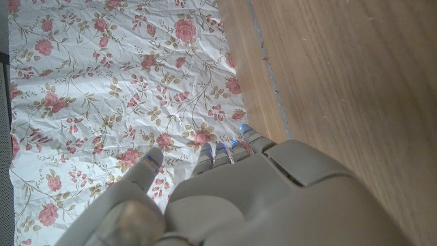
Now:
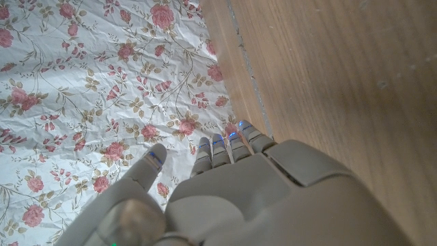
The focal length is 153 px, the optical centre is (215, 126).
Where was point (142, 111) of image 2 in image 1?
[159, 119]
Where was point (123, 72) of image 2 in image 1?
[144, 81]
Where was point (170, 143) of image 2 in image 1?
[184, 154]
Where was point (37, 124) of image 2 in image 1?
[63, 126]
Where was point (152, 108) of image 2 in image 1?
[169, 117]
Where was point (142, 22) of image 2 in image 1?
[166, 35]
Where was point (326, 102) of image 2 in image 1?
[377, 124]
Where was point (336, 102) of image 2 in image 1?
[392, 125]
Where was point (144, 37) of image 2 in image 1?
[166, 50]
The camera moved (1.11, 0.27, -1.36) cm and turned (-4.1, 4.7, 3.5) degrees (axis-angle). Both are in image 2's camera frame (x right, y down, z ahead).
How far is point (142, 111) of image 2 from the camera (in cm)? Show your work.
Match in image 1: (159, 119)
Lens distortion: small
Without the rotation = (159, 119) rotated by (4.1, -4.7, -3.5) degrees = (143, 112)
Disparity in x = 143 - 142 = 1 px, too small to triangulate
Depth by eye ≈ 51.0 cm
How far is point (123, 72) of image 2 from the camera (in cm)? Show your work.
Match in image 1: (144, 81)
Lens distortion: small
Without the rotation = (144, 81) rotated by (4.1, -4.7, -3.5) degrees = (123, 72)
Disparity in x = 123 - 123 = 0 px, too small to triangulate
Depth by eye ≈ 51.8 cm
